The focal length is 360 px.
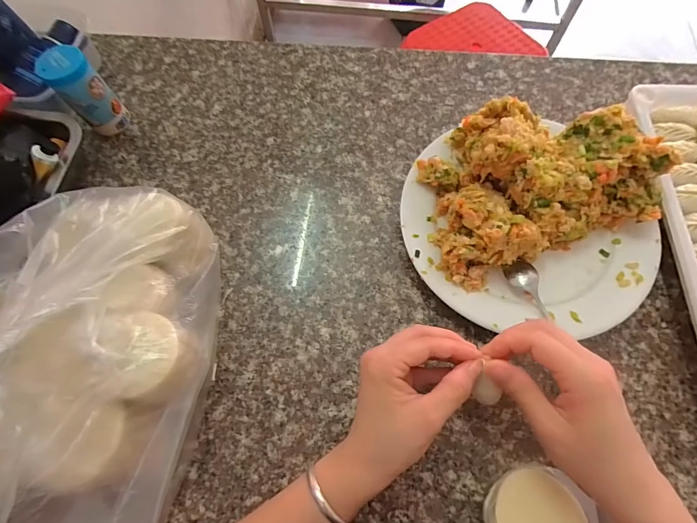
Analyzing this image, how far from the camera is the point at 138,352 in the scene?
0.911ft

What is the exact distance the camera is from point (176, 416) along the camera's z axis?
0.283 m

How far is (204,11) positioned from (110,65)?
0.719 m

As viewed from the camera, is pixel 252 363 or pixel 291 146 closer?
pixel 252 363

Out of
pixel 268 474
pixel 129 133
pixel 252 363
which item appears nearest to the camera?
pixel 268 474

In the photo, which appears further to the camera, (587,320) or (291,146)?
(291,146)

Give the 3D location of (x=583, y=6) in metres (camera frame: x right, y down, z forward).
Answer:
(1.194, -1.296, 1.823)

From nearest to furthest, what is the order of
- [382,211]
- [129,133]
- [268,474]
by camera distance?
[268,474]
[382,211]
[129,133]

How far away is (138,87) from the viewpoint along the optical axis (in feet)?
1.567

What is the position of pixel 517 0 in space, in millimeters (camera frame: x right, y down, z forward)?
(732, -1134, 1557)

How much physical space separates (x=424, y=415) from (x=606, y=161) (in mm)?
269

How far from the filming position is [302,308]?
0.366 metres

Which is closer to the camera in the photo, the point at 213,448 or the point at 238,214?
the point at 213,448

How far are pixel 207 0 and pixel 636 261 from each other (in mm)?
1260

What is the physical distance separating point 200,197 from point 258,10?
1.328 meters

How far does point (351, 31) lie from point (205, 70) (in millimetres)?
1237

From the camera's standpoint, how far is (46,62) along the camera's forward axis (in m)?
0.375

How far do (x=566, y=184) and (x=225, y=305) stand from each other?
1.139 feet

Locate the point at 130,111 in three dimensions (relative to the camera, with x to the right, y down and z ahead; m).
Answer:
(-0.279, -0.193, 0.460)

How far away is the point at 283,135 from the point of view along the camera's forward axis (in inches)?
17.41

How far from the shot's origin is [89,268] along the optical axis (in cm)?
27.2

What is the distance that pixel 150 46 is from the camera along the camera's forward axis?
506mm

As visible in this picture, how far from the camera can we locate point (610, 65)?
0.464 meters
